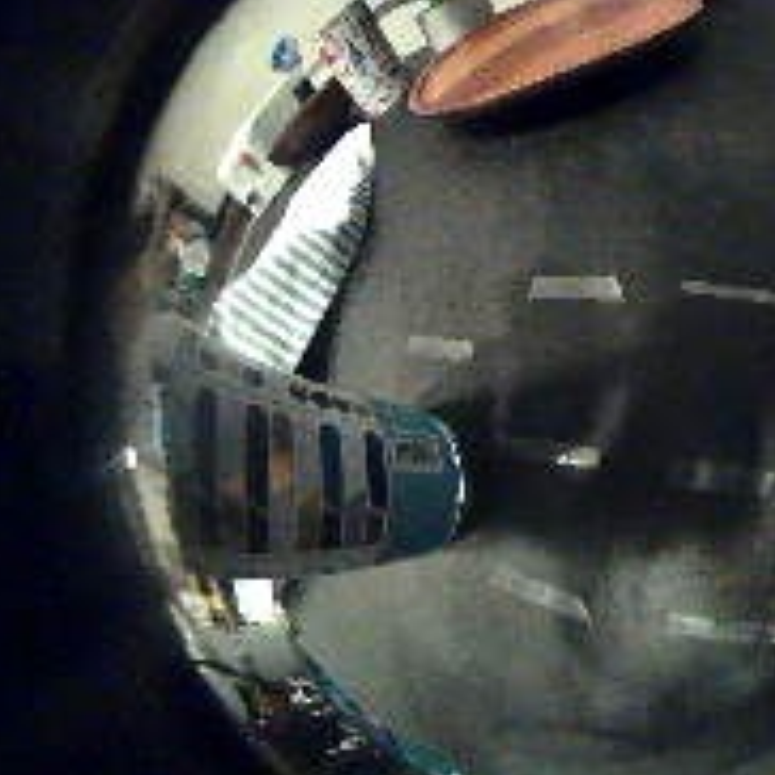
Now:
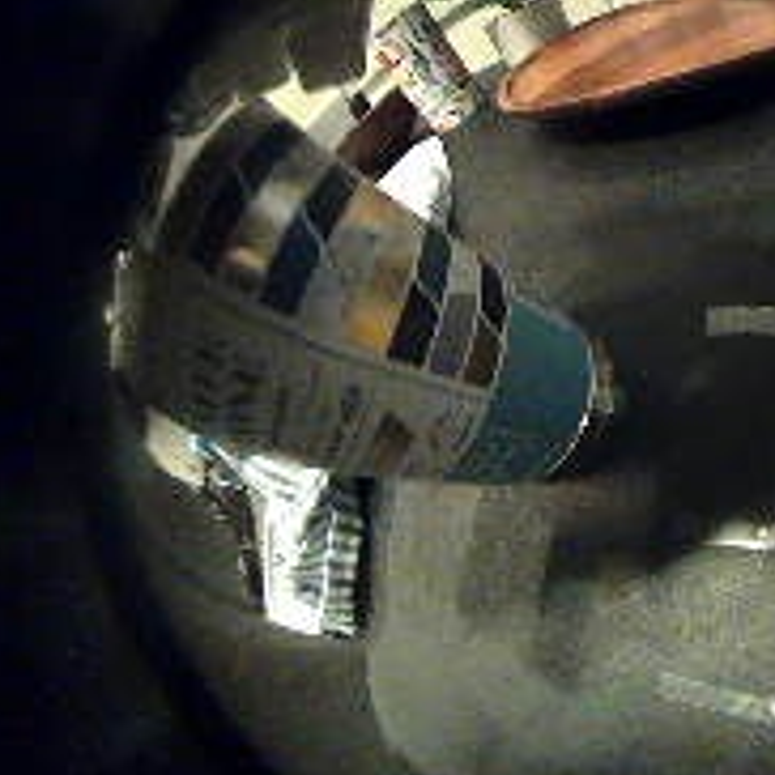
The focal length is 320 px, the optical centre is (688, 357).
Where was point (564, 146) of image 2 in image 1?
[462, 140]
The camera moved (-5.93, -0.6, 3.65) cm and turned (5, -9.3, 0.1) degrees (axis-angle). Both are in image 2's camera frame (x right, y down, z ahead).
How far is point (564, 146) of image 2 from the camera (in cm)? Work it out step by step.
Same point in image 1: (462, 140)
Lens distortion: too large to triangulate
Depth by eye ≈ 19.2 cm
